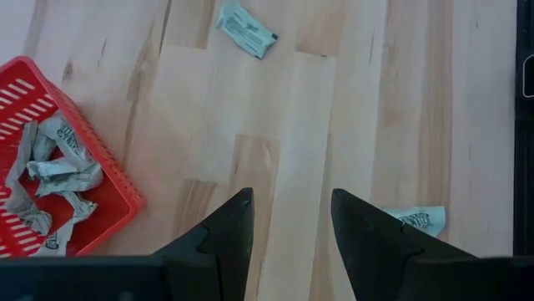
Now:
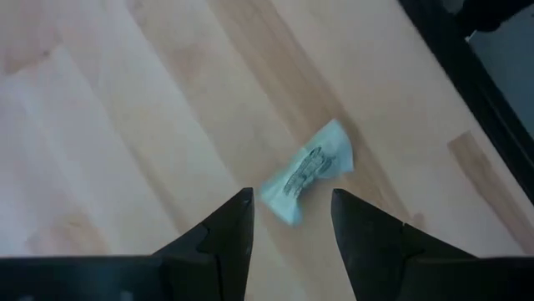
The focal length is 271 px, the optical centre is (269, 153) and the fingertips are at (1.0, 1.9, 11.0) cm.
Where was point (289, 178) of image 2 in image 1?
[400, 216]
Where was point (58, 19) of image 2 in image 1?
[344, 40]
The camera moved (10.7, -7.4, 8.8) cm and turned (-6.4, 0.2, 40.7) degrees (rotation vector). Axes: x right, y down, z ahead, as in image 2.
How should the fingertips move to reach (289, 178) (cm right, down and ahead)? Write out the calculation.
Same point in image 1: (400, 216)
Lens distortion: small
Corrected for the turn = (400, 216) rotated by (6.4, -0.2, -40.7) degrees = (398, 88)
Shift in x = 398 − 289 = 109 px
Pixels from centre = 398 − 269 = 129 px
Depth = (focal length × move right − pixels from centre × move ahead) / shift = (271 × 10.7 − 129 × 8.8) / 109 = (2899.7 − 1135.2) / 109 = 1764.5 / 109 = 16.2 cm
Right of the camera = (x − centre x) × depth / focal length = (289 − 269) × 16.2 / 271 = 1.2 cm
Down from the camera = (y − centre y) × depth / focal length = (178 − 153) × 16.2 / 271 = 1.5 cm
Offset = (right, down, depth) − fingertips = (1.2, 1.5, 16.2) − (1.0, 1.9, 11.0) = (0.2, -0.4, 5.2) cm
Between the fingers? no
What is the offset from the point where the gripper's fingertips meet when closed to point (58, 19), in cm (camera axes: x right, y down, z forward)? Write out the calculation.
Same point in image 1: (344, 40)
Lens distortion: small
Corrected for the turn = (344, 40) rotated by (6.4, -0.2, -40.7) degrees = (239, -18)
Shift in x = 239 − 58 = 181 px
Pixels from centre = 239 − 269 = -30 px
Depth = (focal length × move right − pixels from centre × move ahead) / shift = (271 × 10.7 − (-30) × 8.8) / 181 = (2899.7 − (-264)) / 181 = 3163.7 / 181 = 17.5 cm
Right of the camera ≈ -13.8 cm
Down from the camera ≈ -8.7 cm
Offset = (right, down, depth) − fingertips = (-13.8, -8.7, 17.5) − (1.0, 1.9, 11.0) = (-14.8, -10.6, 6.5) cm
Between the fingers? no
